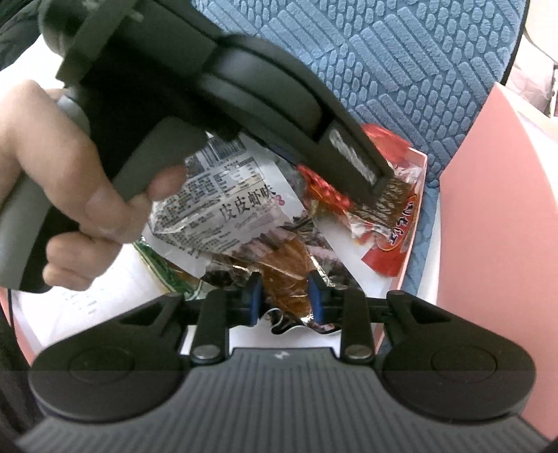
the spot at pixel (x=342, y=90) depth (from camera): 19.7 centimetres
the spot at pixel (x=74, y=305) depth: 16.8 centimetres
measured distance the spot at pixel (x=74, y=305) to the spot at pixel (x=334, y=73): 31.0 centimetres
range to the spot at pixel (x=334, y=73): 18.9 centimetres
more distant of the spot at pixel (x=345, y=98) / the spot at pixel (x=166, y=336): the spot at pixel (x=345, y=98)
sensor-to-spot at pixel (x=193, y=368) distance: 5.2 centimetres
